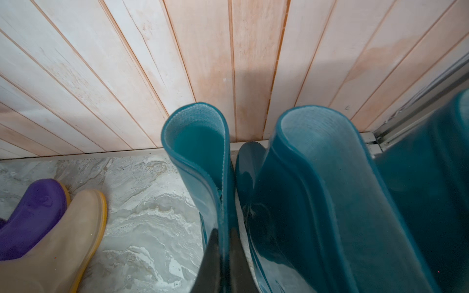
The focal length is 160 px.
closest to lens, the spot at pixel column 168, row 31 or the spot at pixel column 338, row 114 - the spot at pixel column 338, row 114
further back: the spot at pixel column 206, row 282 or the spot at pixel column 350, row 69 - the spot at pixel column 350, row 69
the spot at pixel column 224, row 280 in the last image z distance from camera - 64 millimeters
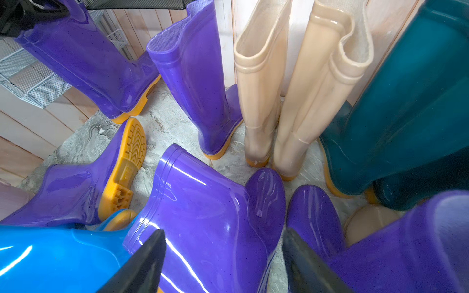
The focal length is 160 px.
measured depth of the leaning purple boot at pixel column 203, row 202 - 202 millimeters
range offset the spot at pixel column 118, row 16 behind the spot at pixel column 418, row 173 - 373 millimeters
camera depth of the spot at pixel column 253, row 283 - 195 millimeters
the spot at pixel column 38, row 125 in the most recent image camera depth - 514 millimeters
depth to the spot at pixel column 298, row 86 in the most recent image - 265 millimeters
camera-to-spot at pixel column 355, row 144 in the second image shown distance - 278 millimeters
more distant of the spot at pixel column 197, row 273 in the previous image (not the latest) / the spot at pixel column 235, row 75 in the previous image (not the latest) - the spot at pixel column 235, row 75 in the previous image (not the latest)
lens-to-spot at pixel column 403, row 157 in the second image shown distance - 200 millimeters
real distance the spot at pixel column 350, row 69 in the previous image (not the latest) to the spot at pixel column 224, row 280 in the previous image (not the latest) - 299 millimeters
